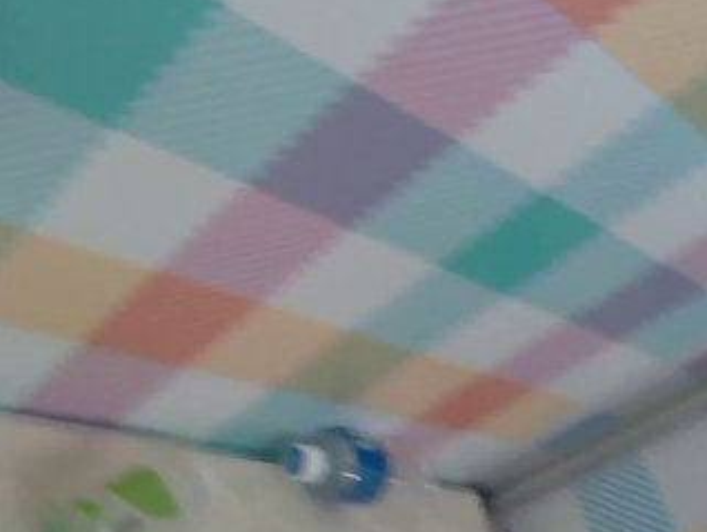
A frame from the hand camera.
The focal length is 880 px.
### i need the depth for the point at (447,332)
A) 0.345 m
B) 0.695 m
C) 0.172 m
B

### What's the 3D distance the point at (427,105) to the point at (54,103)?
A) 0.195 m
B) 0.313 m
A

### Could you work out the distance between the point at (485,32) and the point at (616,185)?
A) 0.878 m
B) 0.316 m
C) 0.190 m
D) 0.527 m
C

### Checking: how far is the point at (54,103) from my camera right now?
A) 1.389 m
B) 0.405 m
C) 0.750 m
B

